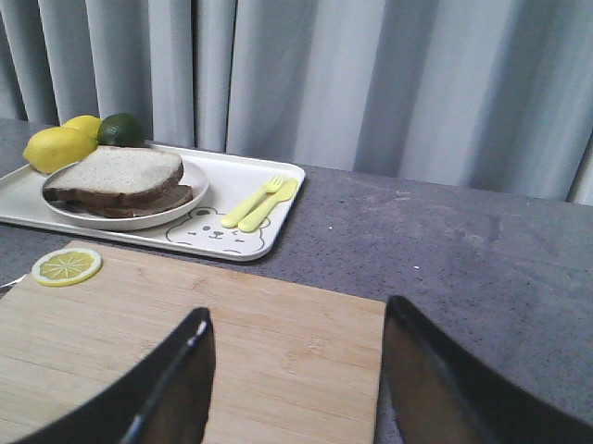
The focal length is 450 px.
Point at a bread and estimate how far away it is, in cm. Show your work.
Pixel: (114, 178)
Endpoints: (55, 177), (181, 177)
Apparent size = 181 - 55 = 126 px
Actual size ≈ 15.1 cm
Distance = focal length × actual size / apparent size = 450 × 15.1 / 126 = 53.9 cm
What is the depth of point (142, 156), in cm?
58.0
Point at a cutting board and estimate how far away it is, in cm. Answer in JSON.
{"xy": [299, 346], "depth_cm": 36.6}
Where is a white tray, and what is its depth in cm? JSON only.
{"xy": [235, 176], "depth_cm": 68.5}
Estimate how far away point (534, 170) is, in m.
0.716
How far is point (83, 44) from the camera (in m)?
0.792
